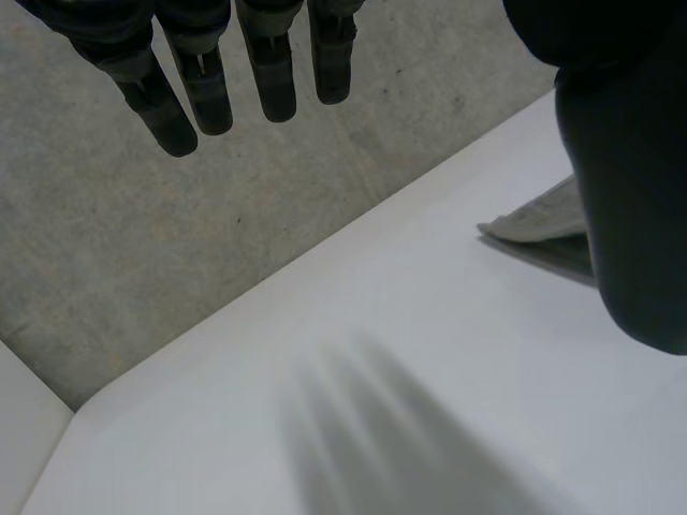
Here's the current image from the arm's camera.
Please tell me whether the surface at (202, 172) or the surface at (432, 340) is farther from the camera.
[a] the surface at (202, 172)
[b] the surface at (432, 340)
Answer:
[a]
Depth reading at the surface at (480, 362)?
[a] 45.8cm
[b] 82.3cm
[c] 14.2cm
[d] 25.5cm
Answer:
[d]
Need depth of the surface at (539, 146) from the camera.
[a] 29.2cm
[b] 54.7cm
Answer:
[b]
i need the depth for the surface at (461, 46)
[a] 70.9cm
[b] 29.9cm
[c] 19.4cm
[d] 46.0cm
Answer:
[a]
Guess how far the surface at (322, 400) is from the lens.
[a] 30.5cm
[b] 64.7cm
[c] 14.4cm
Answer:
[a]
What depth does the camera see the surface at (525, 120) at?
[a] 37.7cm
[b] 69.9cm
Answer:
[b]
